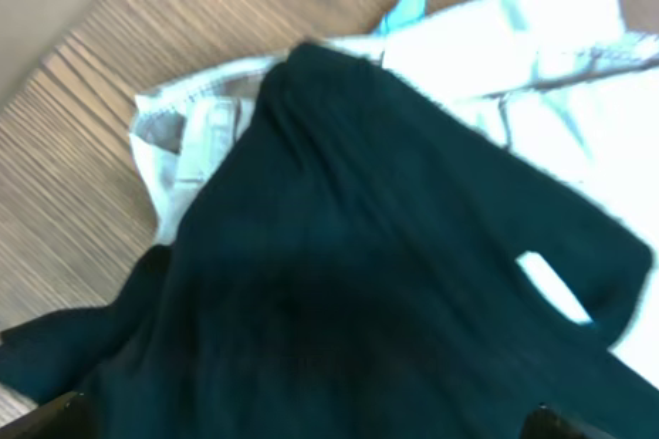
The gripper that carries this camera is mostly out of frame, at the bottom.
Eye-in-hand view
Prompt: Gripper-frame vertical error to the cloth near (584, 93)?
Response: Up: 2.0 inches

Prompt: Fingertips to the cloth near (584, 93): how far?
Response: Around 6.9 inches

